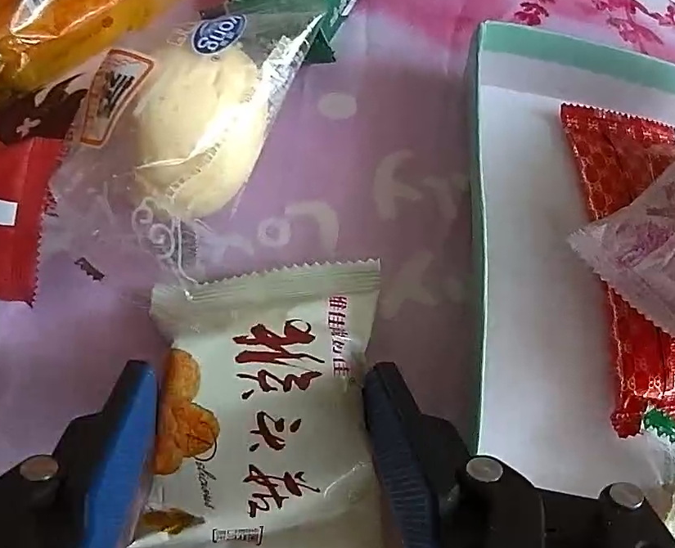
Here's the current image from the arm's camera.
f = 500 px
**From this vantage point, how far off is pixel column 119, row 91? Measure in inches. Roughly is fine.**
5 in

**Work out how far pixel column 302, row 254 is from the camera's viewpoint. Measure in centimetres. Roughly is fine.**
15 cm

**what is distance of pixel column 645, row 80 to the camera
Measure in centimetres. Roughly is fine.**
17 cm

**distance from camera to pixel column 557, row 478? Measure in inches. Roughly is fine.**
5 in

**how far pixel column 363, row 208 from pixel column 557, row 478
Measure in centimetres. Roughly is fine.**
10 cm

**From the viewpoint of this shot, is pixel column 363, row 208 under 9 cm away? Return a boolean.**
false

